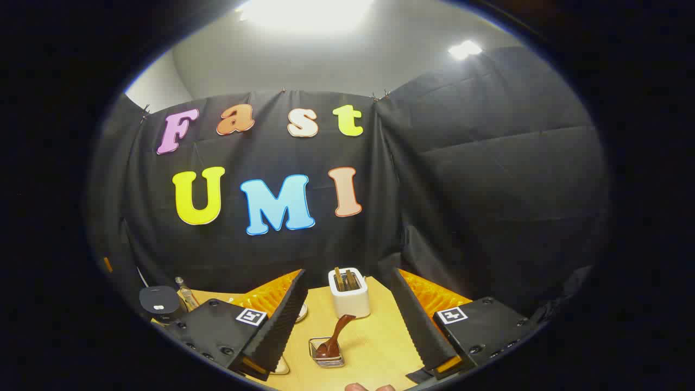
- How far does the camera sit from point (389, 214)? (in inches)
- Roughly 42.0in from the viewpoint.
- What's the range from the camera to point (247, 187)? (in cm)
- Point (247, 187) sits about 78.9cm away.
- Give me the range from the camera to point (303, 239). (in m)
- I'd estimate 0.890m.
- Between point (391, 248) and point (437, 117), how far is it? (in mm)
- It's about 935mm.
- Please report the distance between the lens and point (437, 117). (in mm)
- Its depth is about 765mm.
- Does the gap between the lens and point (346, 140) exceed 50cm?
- yep
